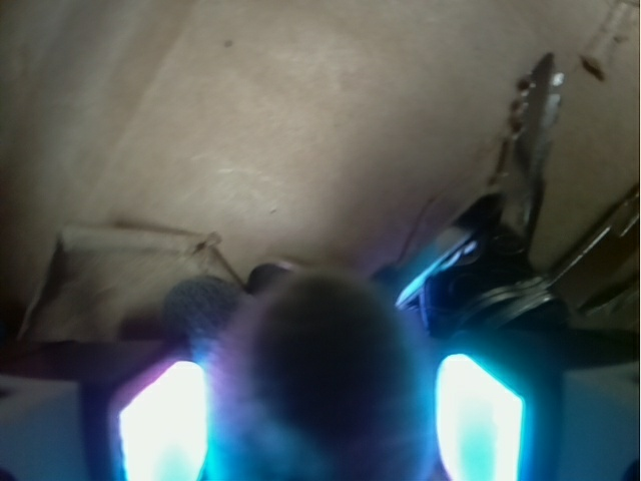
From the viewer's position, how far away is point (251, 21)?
55mm

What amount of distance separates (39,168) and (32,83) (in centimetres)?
1.7

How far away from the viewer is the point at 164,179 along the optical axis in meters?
0.067

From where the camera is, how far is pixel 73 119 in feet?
0.201

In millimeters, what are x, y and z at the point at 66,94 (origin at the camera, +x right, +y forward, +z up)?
(-45, 59, 29)

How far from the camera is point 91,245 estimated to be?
72mm

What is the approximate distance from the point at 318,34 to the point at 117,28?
35 millimetres

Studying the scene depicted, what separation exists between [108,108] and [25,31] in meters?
0.020

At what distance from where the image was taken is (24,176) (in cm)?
6.5

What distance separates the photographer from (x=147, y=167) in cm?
6.6

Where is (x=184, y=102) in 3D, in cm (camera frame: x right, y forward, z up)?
(-2.2, 6.0, 2.6)

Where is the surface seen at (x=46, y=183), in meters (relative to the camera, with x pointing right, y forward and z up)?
(-0.055, 0.067, 0.013)

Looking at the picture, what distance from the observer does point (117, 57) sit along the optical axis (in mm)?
56

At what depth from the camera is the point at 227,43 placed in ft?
0.185

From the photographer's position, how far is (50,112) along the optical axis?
6.0 cm

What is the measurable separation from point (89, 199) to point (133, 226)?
0.011 meters
